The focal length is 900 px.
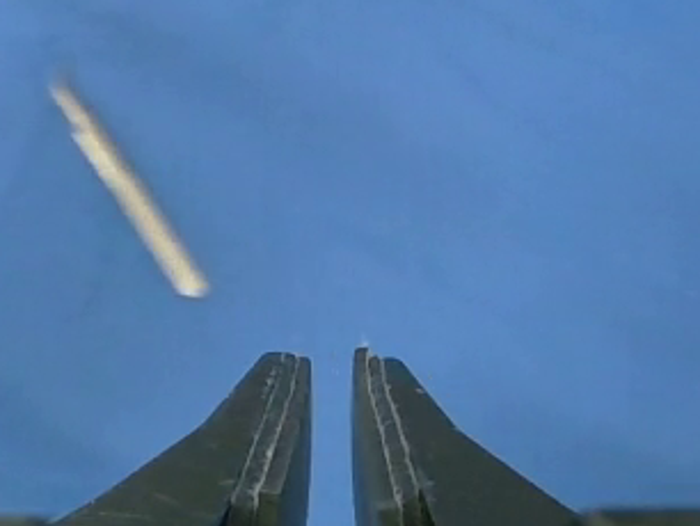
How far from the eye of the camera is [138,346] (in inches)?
14.12

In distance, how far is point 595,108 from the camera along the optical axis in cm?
32.3

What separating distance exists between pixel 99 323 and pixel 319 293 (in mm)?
93

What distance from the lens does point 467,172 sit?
333 millimetres

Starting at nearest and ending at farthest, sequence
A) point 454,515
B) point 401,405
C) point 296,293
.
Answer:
1. point 454,515
2. point 401,405
3. point 296,293

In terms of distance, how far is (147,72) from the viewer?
36.3 cm

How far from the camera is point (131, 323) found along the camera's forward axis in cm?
36.0

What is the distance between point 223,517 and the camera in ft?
0.258

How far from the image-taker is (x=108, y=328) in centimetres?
36.2

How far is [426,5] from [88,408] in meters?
0.207

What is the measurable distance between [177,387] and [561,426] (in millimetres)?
147

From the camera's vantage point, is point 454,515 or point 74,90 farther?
point 74,90

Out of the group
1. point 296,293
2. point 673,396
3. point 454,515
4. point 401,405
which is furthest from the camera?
point 296,293

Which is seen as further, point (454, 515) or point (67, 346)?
point (67, 346)

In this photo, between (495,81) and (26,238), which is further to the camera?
(26,238)

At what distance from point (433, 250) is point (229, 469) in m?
0.248

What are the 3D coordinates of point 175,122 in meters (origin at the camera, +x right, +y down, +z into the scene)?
(-0.070, -0.056, 0.359)

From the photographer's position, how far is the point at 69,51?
0.371 meters

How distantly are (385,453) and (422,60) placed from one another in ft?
0.842

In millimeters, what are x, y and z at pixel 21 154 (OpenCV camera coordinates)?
(-138, -46, 374)

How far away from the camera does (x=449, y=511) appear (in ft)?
0.266

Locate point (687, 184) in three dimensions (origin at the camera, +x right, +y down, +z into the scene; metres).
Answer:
(0.117, -0.028, 0.315)

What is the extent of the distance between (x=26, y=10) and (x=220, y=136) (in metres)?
0.106
